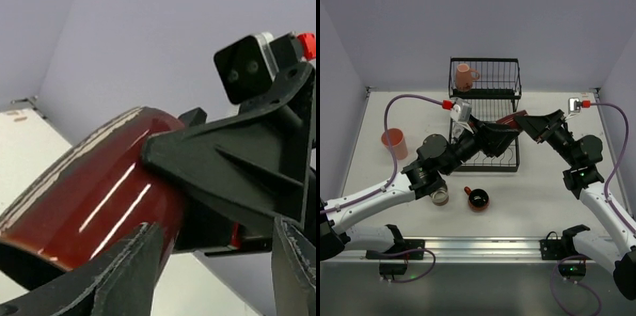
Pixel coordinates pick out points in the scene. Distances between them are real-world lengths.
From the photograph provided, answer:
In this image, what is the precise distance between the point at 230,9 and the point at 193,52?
9.5 centimetres

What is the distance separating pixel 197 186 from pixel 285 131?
70 mm

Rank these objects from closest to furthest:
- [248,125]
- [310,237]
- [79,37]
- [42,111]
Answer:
[248,125], [310,237], [79,37], [42,111]

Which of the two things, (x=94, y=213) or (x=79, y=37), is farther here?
(x=79, y=37)

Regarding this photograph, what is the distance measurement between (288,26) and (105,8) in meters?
0.355

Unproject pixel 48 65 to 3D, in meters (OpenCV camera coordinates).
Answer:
(-0.218, -0.187, 0.915)

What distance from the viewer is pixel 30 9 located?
790 mm

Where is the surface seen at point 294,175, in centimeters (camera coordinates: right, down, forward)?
(6.6, 0.8, 19.6)

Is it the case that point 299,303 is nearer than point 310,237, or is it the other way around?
point 299,303

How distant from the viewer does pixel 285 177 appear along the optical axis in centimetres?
18.9

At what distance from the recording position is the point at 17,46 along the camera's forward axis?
2.702 ft

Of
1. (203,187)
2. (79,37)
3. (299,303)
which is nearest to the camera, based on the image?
(299,303)

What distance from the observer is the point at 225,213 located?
7.25 inches

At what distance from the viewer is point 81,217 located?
5.82 inches

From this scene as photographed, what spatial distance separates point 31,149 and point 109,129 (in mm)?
655

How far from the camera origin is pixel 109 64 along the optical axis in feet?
2.746

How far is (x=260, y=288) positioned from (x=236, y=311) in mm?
74

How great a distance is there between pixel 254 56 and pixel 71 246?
0.194 metres

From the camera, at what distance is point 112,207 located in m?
0.153

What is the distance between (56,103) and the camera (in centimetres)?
93.5

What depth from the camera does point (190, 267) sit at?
0.732m

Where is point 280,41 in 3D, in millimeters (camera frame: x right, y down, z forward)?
(82, -79, 276)
